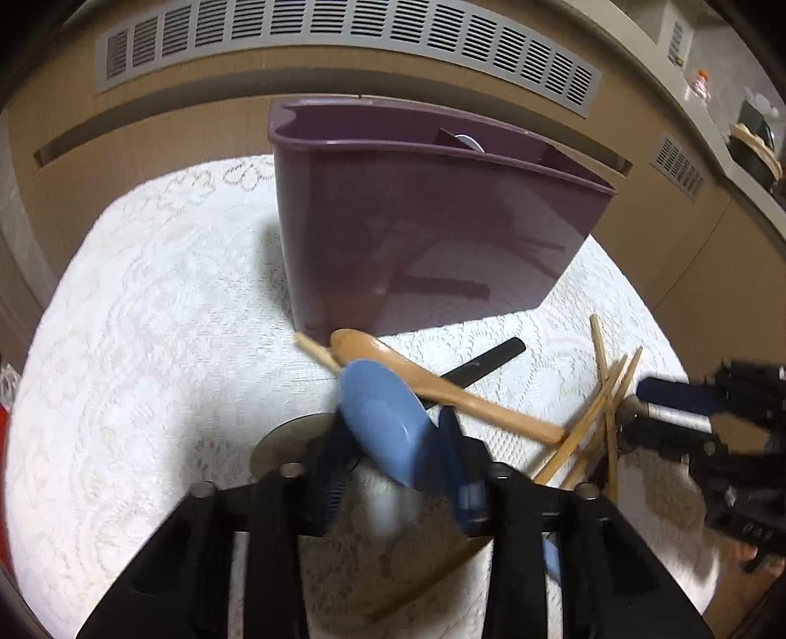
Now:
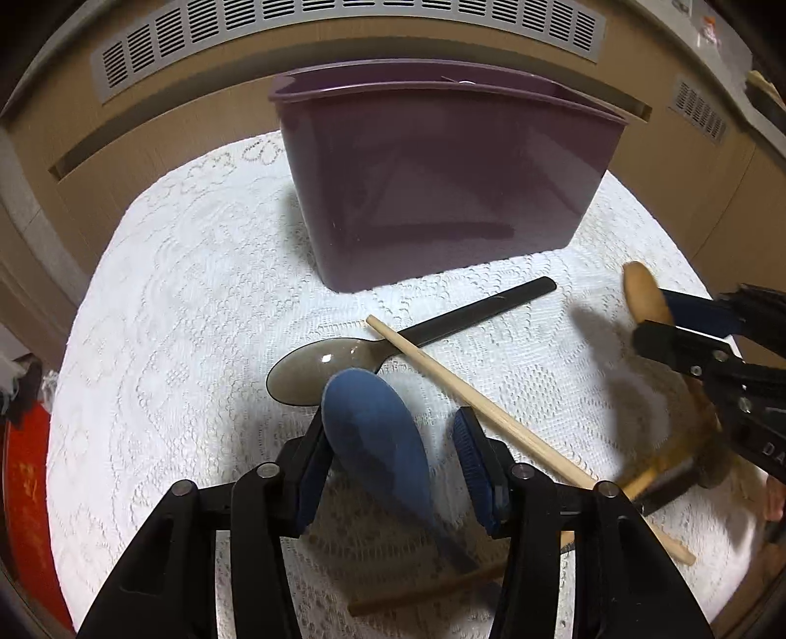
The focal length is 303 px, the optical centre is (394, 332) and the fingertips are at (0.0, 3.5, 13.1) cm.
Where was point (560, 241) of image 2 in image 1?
[533, 301]
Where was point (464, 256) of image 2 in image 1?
[439, 315]
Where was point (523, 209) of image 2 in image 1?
[500, 269]
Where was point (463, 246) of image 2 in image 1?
[439, 303]
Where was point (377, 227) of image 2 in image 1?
[358, 280]
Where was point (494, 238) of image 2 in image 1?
[470, 296]
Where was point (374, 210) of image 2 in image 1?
[357, 265]
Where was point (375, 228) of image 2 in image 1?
[356, 281]
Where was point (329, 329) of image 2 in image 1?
[302, 384]
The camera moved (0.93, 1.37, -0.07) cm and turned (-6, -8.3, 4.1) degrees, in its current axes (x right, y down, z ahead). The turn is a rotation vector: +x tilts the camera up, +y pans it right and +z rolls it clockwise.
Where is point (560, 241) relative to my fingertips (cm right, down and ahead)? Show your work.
In image 1: (533, 301)
Lens distortion: too large to triangulate
Depth by eye ~ 17.8 cm
Right of the camera ~ 11.4 cm
Down from the camera ~ -6.2 cm
Offset = (right, down, depth) - fingertips = (11.4, -6.2, 17.8) - (0.0, 3.5, 13.1) = (11.4, -9.7, 4.7) cm
If I closed now, would that point be between the fingertips? no
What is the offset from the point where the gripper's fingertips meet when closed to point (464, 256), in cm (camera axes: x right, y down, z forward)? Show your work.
In image 1: (439, 315)
Lens distortion: too large to triangulate
Depth by eye ~ 16.2 cm
Right of the camera ~ 3.9 cm
Down from the camera ~ -4.2 cm
Offset = (right, down, depth) - fingertips = (3.9, -4.2, 16.2) - (0.0, 3.5, 13.1) = (3.9, -7.7, 3.1) cm
If I closed now, would that point be between the fingertips? no
